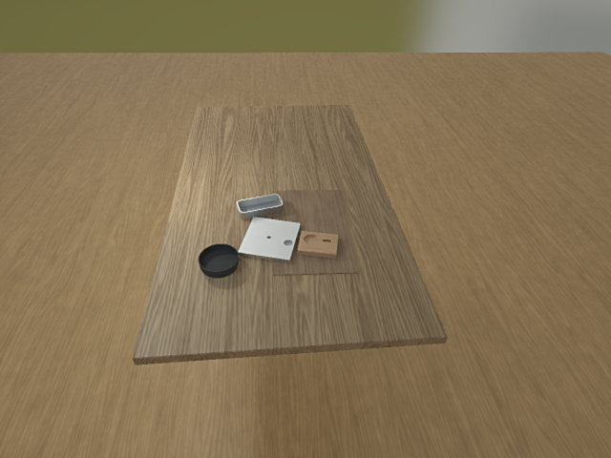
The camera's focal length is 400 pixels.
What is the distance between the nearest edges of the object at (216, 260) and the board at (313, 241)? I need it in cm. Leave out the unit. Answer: 16
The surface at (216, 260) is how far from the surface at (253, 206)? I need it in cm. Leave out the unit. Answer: 25
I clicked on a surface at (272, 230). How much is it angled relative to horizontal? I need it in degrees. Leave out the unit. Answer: 0
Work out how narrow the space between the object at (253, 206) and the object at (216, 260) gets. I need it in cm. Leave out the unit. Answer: 14
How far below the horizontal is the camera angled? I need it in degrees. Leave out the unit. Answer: 41
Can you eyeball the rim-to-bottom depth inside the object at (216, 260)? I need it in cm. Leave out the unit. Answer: 2
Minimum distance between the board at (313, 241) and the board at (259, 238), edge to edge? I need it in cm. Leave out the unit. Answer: 1
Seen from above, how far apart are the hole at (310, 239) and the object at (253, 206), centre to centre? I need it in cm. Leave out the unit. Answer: 21
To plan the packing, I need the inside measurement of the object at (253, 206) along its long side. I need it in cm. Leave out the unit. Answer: 13
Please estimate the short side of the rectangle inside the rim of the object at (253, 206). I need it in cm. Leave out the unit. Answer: 6
